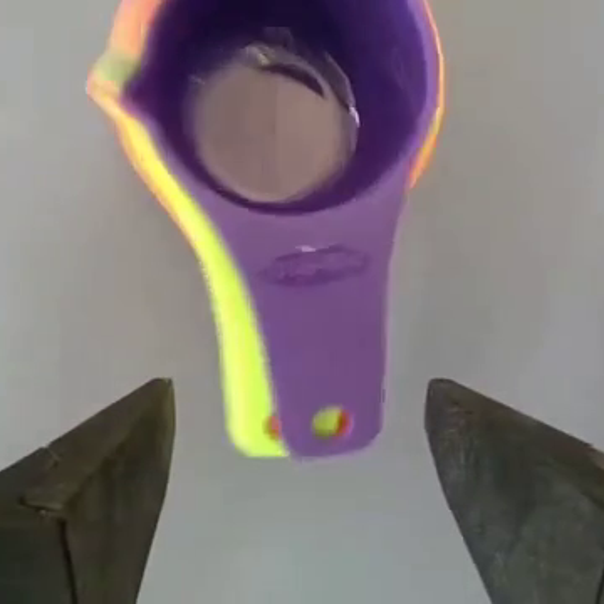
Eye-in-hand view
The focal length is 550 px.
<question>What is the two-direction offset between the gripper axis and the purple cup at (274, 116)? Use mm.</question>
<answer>3 mm left, 53 mm up.</answer>
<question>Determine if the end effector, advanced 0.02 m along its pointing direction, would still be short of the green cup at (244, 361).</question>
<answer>Yes.</answer>
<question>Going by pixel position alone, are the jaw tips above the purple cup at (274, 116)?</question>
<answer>No.</answer>
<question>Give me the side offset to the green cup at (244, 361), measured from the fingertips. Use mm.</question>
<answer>13 mm left.</answer>
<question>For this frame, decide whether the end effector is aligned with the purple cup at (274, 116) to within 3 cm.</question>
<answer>No.</answer>
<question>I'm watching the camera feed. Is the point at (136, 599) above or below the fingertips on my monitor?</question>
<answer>Below.</answer>
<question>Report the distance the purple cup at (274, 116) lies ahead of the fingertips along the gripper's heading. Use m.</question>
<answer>Around 0.110 m.</answer>
